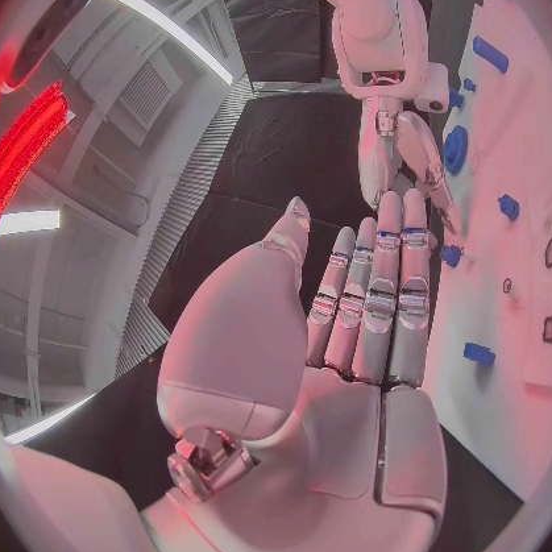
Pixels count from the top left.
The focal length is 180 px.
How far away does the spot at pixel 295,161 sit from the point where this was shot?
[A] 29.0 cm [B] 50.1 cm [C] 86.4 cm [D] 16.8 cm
C
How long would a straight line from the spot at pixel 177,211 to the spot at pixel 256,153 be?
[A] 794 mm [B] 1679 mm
A
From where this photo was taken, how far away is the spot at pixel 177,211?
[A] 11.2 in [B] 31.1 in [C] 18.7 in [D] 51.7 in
D
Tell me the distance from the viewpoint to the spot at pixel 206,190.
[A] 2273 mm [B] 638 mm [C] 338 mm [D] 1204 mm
D
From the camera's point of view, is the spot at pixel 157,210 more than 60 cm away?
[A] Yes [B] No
A
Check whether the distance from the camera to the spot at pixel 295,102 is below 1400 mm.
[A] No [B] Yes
B
